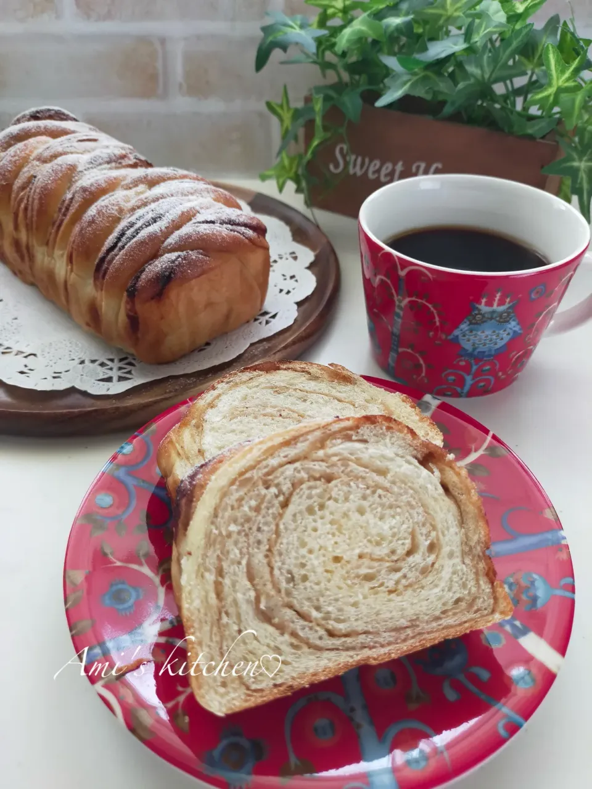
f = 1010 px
What width must the gripper clear to close on the slice of swirl bread at 326,558? Report lengths in m. Tell me briefly. Answer: Best guess: 0.113m.
Tell me the actual length of the black coffee in mug. Report lengths in m. Tell me briefly. Answer: Roughly 0.078m.
Can u tell how long the wooden planter box is
Report lengths in m. Tell me briefly. Answer: close to 0.134m
